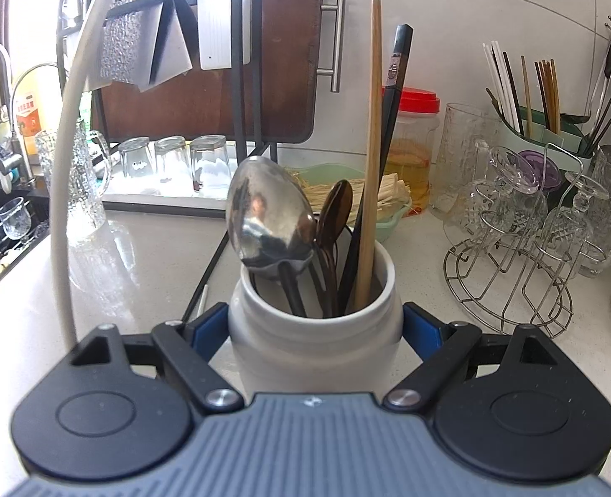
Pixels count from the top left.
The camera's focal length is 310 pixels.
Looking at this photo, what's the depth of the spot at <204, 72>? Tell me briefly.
About 36.8 cm from the camera.
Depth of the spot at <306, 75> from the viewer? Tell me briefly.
About 35.1 cm.
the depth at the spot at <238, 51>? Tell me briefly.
Estimated at 26.0 cm.
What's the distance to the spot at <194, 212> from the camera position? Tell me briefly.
Somewhere near 38.4 cm.
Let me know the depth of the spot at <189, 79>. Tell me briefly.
The depth is 37.4 cm.
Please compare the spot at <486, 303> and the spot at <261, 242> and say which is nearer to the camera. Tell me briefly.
The spot at <261, 242> sits closer.
